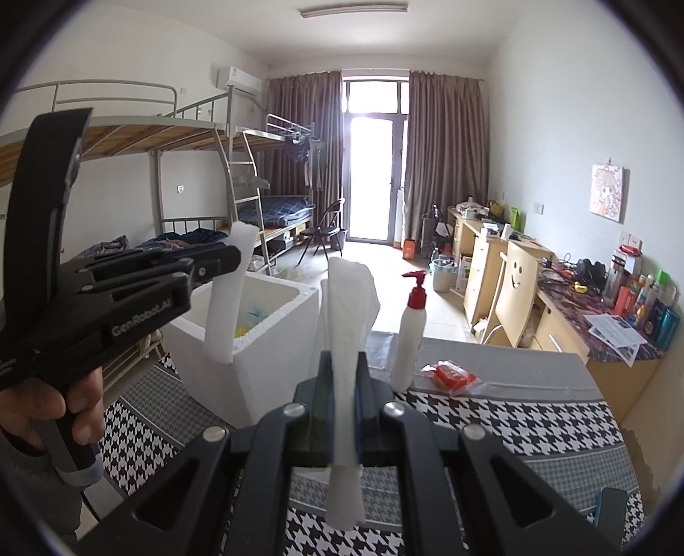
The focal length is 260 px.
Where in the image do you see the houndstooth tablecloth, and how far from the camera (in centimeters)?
[534, 428], 29.3 centimeters

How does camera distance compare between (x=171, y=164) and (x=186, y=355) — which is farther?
(x=171, y=164)

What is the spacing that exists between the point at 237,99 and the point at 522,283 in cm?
385.6

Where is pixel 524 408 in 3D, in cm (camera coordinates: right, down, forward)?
(31.0, 20.1, 33.5)

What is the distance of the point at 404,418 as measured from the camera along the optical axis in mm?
72

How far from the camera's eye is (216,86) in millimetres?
2229

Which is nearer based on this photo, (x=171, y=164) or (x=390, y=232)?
(x=171, y=164)

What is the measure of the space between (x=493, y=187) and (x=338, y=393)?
3.610 meters

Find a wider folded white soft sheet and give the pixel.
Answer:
(349, 300)

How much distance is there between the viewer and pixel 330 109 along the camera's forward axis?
122.70 inches

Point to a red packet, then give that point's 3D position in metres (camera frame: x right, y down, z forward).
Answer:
(453, 374), at (0.186, 0.140, 0.396)

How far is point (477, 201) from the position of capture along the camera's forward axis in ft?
10.356

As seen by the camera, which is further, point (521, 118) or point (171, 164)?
point (171, 164)

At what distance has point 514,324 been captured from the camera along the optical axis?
3.294 ft

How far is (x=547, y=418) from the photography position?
0.302 metres

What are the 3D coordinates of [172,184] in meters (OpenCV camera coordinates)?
(-1.776, -1.115, 2.155)

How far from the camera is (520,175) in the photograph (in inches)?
77.15

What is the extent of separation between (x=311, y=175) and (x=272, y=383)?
3.497m

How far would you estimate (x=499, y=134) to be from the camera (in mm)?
2366

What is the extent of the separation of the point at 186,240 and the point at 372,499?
2.120 meters

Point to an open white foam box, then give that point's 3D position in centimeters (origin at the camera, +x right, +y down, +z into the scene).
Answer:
(274, 355), at (-8.0, 7.6, 29.4)
